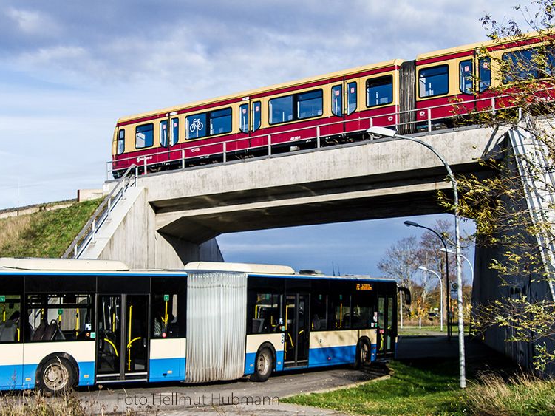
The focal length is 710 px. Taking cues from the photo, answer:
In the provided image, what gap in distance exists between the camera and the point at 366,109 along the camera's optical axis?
94.8 ft

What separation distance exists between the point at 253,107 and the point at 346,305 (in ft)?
41.0

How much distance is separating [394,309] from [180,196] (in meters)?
11.0

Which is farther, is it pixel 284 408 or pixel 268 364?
pixel 268 364

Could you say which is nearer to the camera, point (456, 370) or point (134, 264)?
point (456, 370)

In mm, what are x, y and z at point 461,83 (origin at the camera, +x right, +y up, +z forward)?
(6839, 4615, 26363)

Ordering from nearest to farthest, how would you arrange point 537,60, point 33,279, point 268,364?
point 537,60 → point 33,279 → point 268,364

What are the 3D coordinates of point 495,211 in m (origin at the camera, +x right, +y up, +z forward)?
(4.80, -0.08, 15.59)

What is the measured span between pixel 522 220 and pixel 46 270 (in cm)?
1119

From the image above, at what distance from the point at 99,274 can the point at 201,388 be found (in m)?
3.96

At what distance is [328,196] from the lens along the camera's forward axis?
1124 inches

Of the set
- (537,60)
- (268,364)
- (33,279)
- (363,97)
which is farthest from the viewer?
(363,97)

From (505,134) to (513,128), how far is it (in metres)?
8.84

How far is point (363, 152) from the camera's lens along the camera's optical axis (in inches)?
1036

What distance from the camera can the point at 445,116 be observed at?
26797mm

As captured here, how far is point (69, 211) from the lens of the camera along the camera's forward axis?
35.1 m

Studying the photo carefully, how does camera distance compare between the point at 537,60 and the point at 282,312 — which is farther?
the point at 282,312

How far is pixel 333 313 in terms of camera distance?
22.6 meters

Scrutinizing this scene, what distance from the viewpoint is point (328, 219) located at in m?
34.6

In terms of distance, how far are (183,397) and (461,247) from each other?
7410 millimetres

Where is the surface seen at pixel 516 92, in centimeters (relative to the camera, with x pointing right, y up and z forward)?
(483, 233, 1429)

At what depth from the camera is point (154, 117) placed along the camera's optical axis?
3597 cm

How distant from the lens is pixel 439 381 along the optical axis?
20.4 m
